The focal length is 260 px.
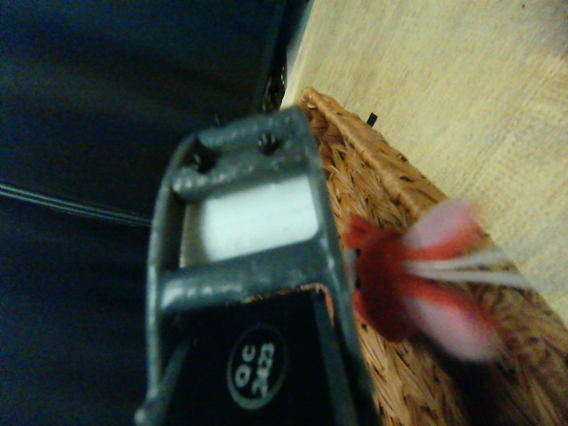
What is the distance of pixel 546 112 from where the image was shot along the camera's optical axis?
129 millimetres

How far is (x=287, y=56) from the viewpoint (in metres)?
0.68

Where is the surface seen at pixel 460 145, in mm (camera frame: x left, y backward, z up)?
(-143, -179, 31)

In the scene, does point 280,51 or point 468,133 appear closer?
point 468,133

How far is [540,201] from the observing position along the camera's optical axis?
0.13m

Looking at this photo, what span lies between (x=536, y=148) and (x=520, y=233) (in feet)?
0.15

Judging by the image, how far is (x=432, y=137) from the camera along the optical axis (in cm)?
20.5

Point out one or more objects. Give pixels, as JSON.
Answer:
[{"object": "toy", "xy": [398, 285]}]

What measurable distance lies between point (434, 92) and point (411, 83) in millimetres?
34

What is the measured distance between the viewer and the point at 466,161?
0.17 m

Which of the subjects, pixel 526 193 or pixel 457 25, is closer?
pixel 526 193

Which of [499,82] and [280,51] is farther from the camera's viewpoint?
[280,51]

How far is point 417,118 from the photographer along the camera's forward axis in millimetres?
225

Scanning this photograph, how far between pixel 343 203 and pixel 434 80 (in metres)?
0.13

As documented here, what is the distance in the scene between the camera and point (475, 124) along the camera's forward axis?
17.1 cm

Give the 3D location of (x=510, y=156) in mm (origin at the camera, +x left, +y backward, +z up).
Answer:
(-146, -145, 19)

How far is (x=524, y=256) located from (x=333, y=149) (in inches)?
7.87

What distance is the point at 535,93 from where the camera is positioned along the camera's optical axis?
0.14 m
